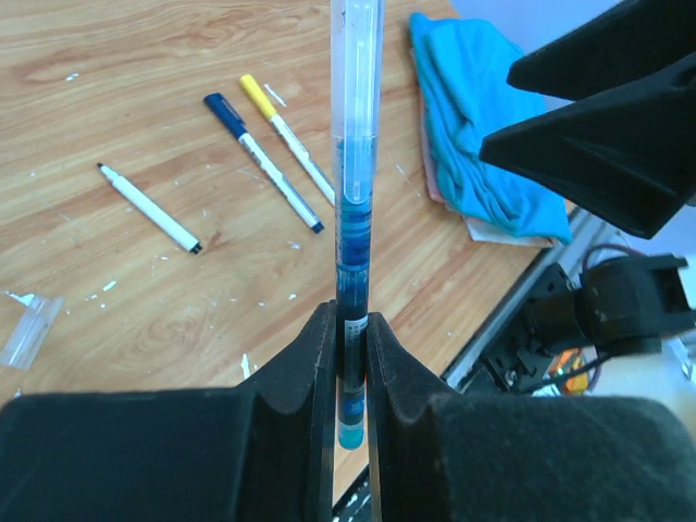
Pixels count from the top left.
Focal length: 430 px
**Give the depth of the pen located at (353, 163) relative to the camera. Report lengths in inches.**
4.0 inches.

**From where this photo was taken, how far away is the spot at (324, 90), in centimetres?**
41.8 centimetres.

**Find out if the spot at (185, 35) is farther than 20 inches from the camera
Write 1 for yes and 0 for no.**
0

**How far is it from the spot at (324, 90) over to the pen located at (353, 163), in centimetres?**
35.1 centimetres.

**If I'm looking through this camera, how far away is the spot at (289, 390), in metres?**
0.079 metres.

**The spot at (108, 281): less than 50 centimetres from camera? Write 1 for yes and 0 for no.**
1

